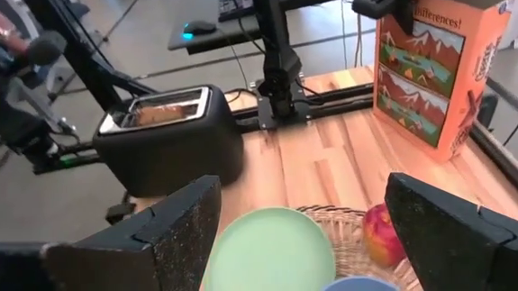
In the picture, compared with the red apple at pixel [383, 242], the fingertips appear higher.
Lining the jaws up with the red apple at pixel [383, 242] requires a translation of 13 cm to the right and 23 cm down.
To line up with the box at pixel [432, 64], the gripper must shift right.
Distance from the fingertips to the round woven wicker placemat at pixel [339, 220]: 43 cm.
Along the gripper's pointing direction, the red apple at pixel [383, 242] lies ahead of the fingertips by 22 cm.
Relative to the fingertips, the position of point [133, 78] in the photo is higher.
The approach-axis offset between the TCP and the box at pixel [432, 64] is 38 cm.
